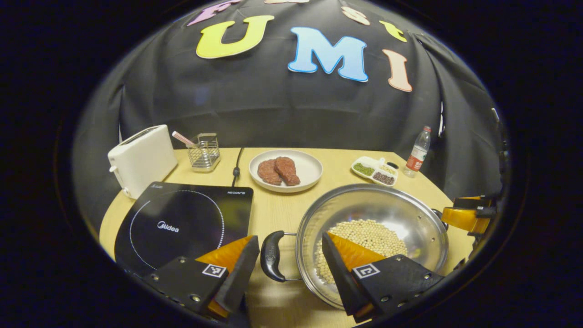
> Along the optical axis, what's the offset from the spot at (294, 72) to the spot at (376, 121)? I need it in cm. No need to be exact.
14 centimetres
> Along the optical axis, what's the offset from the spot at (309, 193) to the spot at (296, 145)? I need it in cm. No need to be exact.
30 centimetres
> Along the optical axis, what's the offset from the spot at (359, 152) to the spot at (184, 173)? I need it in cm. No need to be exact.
-23 centimetres
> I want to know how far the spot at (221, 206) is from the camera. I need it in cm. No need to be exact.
24 centimetres
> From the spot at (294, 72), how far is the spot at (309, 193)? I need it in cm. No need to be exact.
55 centimetres
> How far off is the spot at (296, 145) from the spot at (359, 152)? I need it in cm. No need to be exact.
30 centimetres
